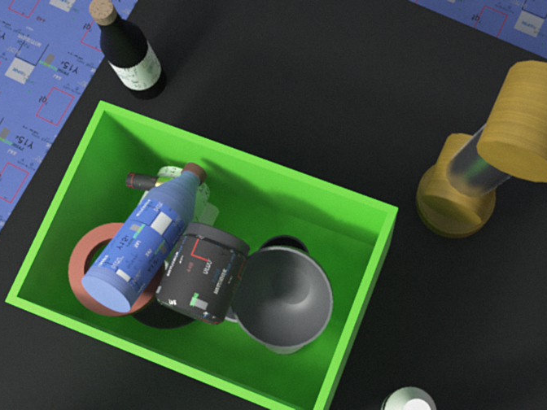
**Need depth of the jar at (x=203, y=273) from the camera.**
90.9 centimetres.

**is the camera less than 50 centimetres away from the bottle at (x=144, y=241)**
No.

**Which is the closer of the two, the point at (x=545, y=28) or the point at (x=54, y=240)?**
The point at (x=54, y=240).

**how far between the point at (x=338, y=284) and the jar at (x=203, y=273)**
27.6 centimetres.

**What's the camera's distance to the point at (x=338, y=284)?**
112.6 centimetres.

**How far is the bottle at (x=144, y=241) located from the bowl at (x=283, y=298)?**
20.9 centimetres.

